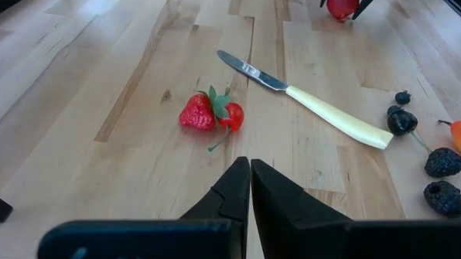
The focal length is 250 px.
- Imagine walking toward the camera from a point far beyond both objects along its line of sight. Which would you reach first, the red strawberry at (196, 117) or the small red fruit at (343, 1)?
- The small red fruit
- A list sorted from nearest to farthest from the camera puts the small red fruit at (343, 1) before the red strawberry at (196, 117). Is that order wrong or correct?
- Wrong
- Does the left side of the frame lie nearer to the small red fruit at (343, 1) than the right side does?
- No
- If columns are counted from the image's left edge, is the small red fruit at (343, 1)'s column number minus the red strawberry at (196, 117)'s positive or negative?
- Positive
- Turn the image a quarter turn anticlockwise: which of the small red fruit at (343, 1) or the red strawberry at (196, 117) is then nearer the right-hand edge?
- The red strawberry
